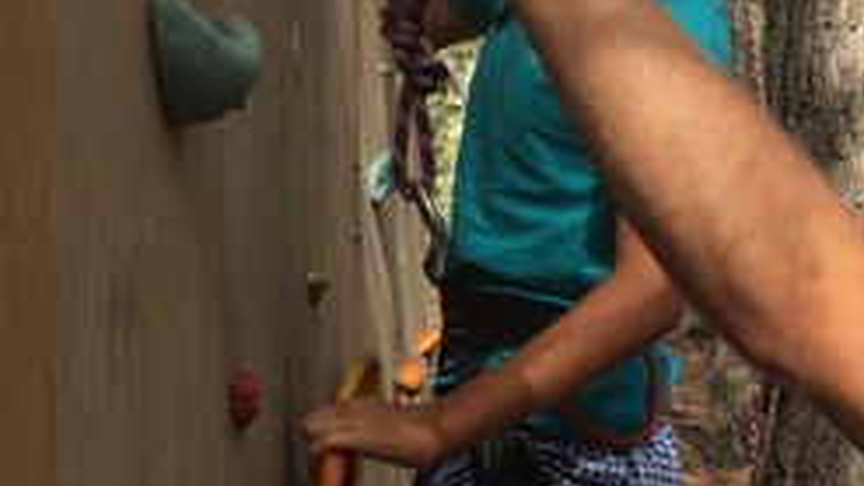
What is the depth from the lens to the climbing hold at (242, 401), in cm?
179.2
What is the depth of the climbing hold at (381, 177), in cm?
364.9
